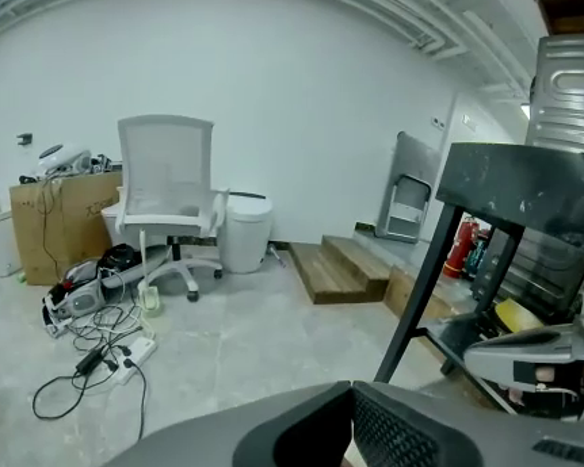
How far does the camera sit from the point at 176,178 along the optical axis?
98.7 centimetres

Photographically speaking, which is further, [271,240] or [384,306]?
[271,240]

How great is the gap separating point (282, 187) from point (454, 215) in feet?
5.37

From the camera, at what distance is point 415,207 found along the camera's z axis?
200.0cm

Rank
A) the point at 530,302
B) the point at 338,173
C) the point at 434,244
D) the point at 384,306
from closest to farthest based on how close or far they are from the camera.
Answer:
the point at 434,244 → the point at 530,302 → the point at 384,306 → the point at 338,173

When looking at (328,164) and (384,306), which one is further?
(328,164)

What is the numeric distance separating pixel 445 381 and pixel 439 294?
17.62 inches

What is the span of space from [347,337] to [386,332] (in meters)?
0.26

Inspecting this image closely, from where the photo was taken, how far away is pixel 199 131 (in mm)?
886

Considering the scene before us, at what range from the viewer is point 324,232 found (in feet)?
6.92

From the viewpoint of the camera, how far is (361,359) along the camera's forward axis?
0.76 meters

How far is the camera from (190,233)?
1017 millimetres

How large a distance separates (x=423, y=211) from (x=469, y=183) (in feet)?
6.59

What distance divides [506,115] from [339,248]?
3.52 metres

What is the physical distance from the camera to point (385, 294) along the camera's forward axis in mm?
1259

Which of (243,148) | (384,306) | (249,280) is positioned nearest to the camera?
(384,306)

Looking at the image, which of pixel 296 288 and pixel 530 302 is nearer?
pixel 530 302

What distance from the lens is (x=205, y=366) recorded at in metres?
0.69

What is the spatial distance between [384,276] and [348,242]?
2.402ft

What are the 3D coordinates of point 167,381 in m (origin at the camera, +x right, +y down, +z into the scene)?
(-0.480, 0.485, 0.594)

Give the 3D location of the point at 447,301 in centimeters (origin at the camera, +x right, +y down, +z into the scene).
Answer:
(75.7, 31.1, 77.7)

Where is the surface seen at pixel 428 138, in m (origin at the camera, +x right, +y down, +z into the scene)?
(1.478, -1.182, 2.000)

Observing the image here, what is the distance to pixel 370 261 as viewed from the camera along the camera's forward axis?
4.898 ft
